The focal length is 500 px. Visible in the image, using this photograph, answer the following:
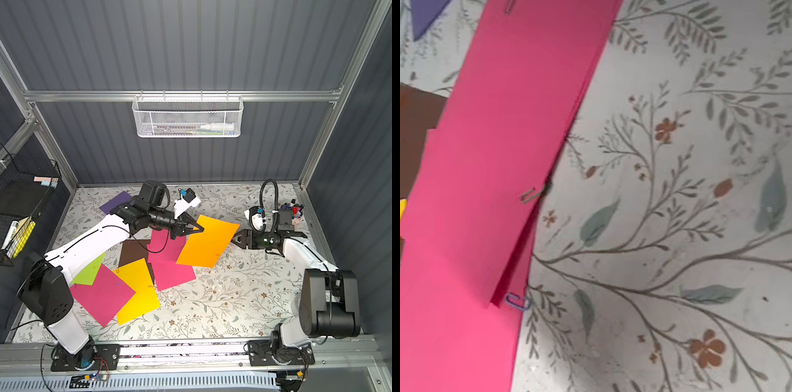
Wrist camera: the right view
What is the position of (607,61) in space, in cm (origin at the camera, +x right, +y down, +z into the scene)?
(0.6, -7.5, 30.7)

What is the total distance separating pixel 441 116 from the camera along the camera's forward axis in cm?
42.2

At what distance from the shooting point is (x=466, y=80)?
40.3cm

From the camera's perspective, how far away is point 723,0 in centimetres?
26.3

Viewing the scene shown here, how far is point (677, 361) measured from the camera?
8.79 inches

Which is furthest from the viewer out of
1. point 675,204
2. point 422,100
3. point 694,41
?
point 422,100

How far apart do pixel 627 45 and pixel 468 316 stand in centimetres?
18.8

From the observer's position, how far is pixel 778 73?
231mm

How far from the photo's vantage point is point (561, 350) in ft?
0.88

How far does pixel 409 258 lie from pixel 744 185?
274 millimetres

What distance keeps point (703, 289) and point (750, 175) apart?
2.05 inches

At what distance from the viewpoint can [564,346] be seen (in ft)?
0.88

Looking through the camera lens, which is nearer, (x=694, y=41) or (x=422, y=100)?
(x=694, y=41)

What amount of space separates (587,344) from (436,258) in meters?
0.16

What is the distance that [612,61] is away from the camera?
11.96 inches

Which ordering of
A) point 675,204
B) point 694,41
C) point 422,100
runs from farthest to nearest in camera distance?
point 422,100 > point 694,41 > point 675,204

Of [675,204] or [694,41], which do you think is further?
[694,41]

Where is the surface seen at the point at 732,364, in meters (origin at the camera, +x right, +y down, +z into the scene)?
(0.056, 0.066, 0.207)

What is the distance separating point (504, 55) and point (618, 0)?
10.5 centimetres

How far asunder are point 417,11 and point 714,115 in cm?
37.7

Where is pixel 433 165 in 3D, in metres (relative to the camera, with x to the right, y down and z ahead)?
(-0.132, -0.022, 0.400)

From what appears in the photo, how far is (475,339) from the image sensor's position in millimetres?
314
